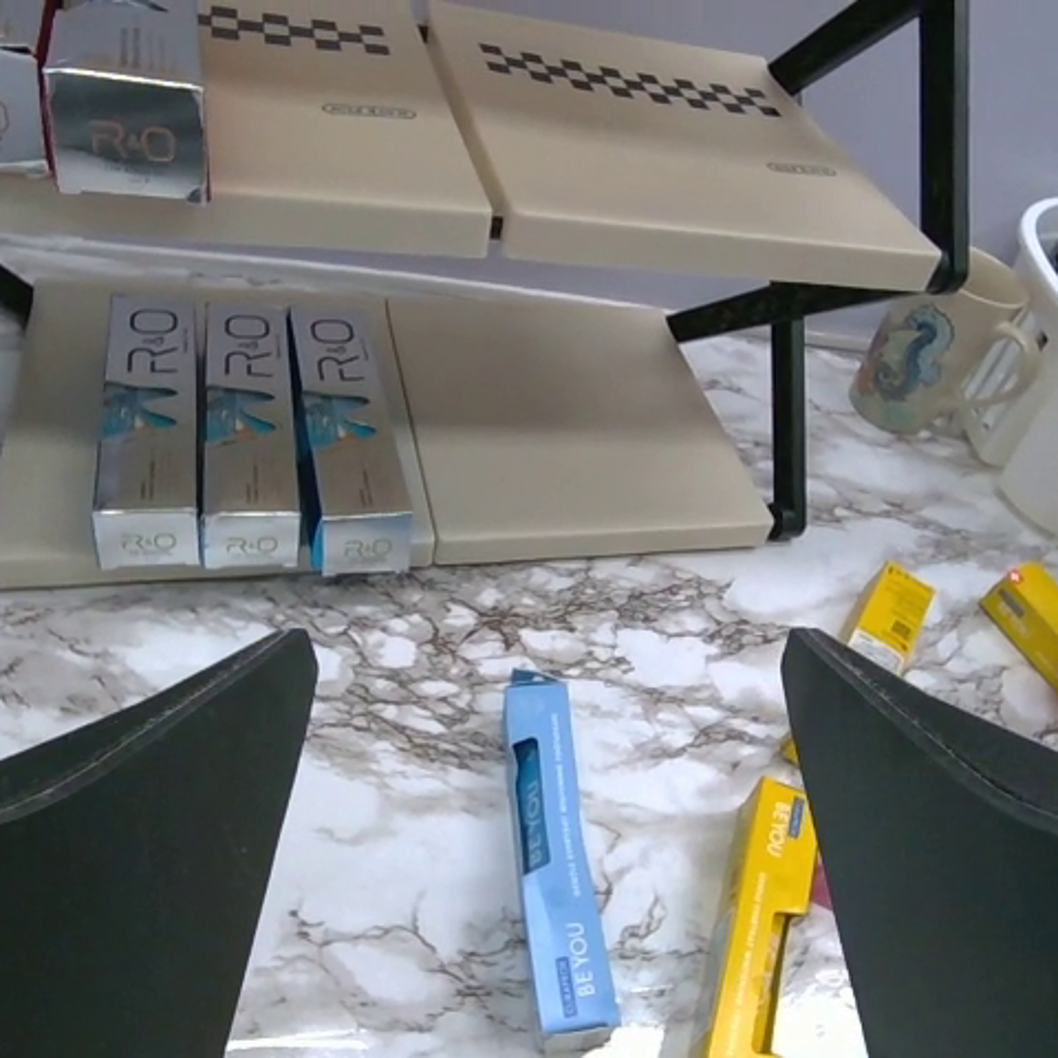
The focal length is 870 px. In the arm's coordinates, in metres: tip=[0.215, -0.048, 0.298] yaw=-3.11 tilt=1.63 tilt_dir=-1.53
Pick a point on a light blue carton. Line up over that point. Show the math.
Light blue carton: pixel (578, 1008)
Going straight down, the gripper lands at: (398, 1055)
Error right in the picture ≈ 0.067 m
Error up in the picture ≈ 0.012 m
Picture right, in the arm's axes = (cos(yaw), sin(yaw)) = (cos(-3.11), sin(-3.11)) = (-1.000, -0.032)
Picture up, in the arm's axes = (-sin(yaw), cos(yaw)) = (0.032, -1.000)
Move = error right × picture right + error up × picture up = 0.067 × (-1.000, -0.032) + 0.012 × (0.032, -1.000) = (-0.067, -0.014) m
New position = tip + move = (0.215, -0.048) + (-0.067, -0.014) = (0.148, -0.062) m
Distance to move = √((-0.067)² + (-0.014)²) = 0.068 m
Lined up to begin with (within 0.02 m)? 0.068 ≥ 0.02, so no
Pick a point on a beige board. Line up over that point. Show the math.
Beige board: pixel (618, 175)
Going straight down, the gripper lands at: (398, 1055)
Error right in the picture ≈ 0.040 m
Error up in the picture ≈ 0.320 m
Picture right, in the arm's axes = (cos(yaw), sin(yaw)) = (cos(-3.11), sin(-3.11)) = (-1.000, -0.032)
Picture up, in the arm's axes = (-sin(yaw), cos(yaw)) = (0.032, -1.000)
Move = error right × picture right + error up × picture up = 0.040 × (-1.000, -0.032) + 0.320 × (0.032, -1.000) = (-0.030, -0.321) m
New position = tip + move = (0.215, -0.048) + (-0.030, -0.321) = (0.185, -0.369) m
Distance to move = √((-0.030)² + (-0.321)²) = 0.322 m
Lined up to begin with (within 0.02 m)? 0.322 ≥ 0.02, so no
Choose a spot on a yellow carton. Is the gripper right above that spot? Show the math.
Yellow carton: pixel (774, 847)
Going straight down, the gripper lands at: (398, 1055)
Error right in the picture ≈ 0.164 m
Error up in the picture ≈ 0.088 m
Picture right, in the arm's axes = (cos(yaw), sin(yaw)) = (cos(-3.11), sin(-3.11)) = (-1.000, -0.032)
Picture up, in the arm's axes = (-sin(yaw), cos(yaw)) = (0.032, -1.000)
Move = error right × picture right + error up × picture up = 0.164 × (-1.000, -0.032) + 0.088 × (0.032, -1.000) = (-0.161, -0.093) m
New position = tip + move = (0.215, -0.048) + (-0.161, -0.093) = (0.054, -0.141) m
Distance to move = √((-0.161)² + (-0.093)²) = 0.186 m
Lined up (within 0.02 m)? 0.186 ≥ 0.02, so no
